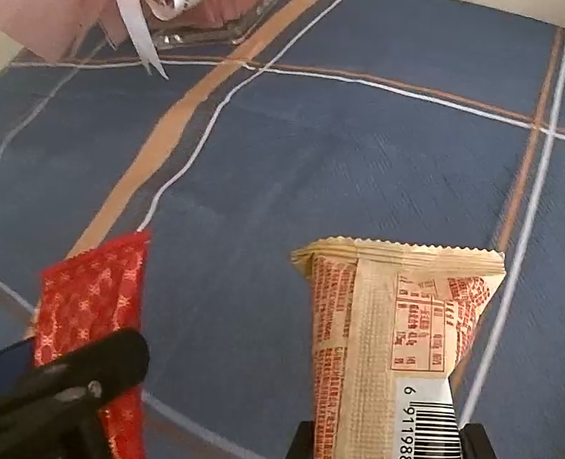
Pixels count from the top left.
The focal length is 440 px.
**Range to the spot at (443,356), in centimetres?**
That's 9.7cm.

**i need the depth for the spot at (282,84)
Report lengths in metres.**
The camera is 0.297m from the spot at (282,84).

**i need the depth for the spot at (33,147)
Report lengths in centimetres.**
Close to 34.5cm.

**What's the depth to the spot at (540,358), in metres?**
Roughly 0.161m from the viewpoint.

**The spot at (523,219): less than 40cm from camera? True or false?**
True

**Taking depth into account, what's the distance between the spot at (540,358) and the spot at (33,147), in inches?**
Around 16.0in.

